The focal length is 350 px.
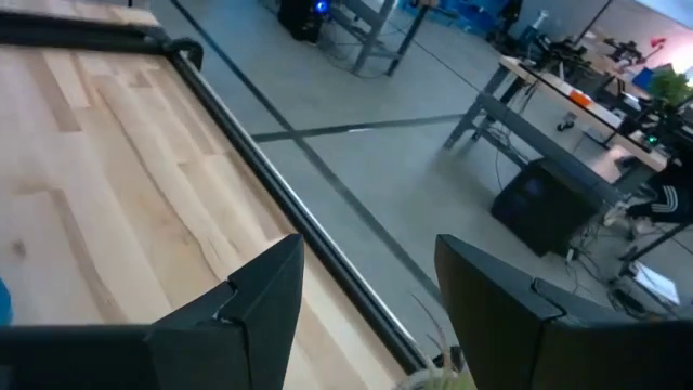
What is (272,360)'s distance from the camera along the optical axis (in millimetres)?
71

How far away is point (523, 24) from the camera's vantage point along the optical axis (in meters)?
5.17

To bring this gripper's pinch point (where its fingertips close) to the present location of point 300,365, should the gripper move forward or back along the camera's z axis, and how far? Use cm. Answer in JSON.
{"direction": "forward", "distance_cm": 25.1}

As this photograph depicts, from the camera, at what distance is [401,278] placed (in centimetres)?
174.3

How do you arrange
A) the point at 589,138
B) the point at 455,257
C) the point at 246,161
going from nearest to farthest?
the point at 455,257 → the point at 246,161 → the point at 589,138

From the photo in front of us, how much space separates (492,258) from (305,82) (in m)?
2.92

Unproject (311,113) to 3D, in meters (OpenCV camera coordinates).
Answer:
(-0.236, -0.570, 2.530)

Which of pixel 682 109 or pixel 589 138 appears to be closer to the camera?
pixel 682 109

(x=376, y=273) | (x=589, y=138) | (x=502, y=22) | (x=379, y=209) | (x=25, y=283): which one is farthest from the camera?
(x=502, y=22)

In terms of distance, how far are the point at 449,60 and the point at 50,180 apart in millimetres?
5196

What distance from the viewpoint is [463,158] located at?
303.5 cm

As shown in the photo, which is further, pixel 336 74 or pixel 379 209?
pixel 336 74

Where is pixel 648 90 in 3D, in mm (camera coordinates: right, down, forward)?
(1881, -633, 2161)

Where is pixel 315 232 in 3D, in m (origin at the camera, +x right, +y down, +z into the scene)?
(-0.039, 0.054, 0.484)

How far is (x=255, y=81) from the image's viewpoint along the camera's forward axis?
2518 millimetres

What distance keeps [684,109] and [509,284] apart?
297.8 cm

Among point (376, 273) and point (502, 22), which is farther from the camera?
point (502, 22)

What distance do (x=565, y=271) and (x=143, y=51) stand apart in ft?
8.82

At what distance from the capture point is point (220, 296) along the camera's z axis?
0.215 ft

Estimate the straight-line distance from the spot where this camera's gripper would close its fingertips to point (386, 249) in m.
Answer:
1.77

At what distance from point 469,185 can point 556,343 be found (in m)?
2.82

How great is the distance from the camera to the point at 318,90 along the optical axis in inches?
111.65

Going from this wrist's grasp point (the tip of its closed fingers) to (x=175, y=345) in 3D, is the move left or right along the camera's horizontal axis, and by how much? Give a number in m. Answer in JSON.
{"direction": "left", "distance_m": 0.027}

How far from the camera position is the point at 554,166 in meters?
2.29

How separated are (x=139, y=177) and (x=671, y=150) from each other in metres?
3.00

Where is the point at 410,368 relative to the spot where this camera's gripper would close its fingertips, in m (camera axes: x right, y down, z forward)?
(0.066, 0.184, 0.294)

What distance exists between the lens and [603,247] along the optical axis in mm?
2889
